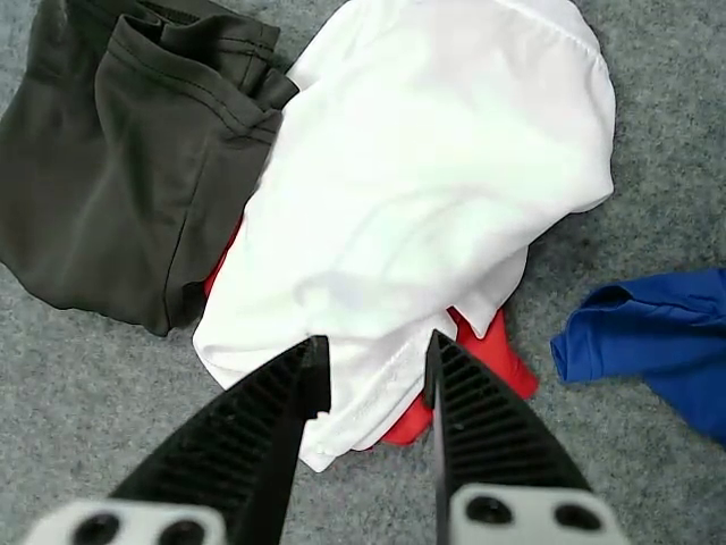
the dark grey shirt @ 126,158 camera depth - 30cm.
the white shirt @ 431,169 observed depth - 23cm.
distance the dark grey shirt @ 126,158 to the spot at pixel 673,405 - 33cm.
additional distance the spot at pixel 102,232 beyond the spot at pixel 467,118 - 7cm.
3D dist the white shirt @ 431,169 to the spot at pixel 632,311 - 13cm.
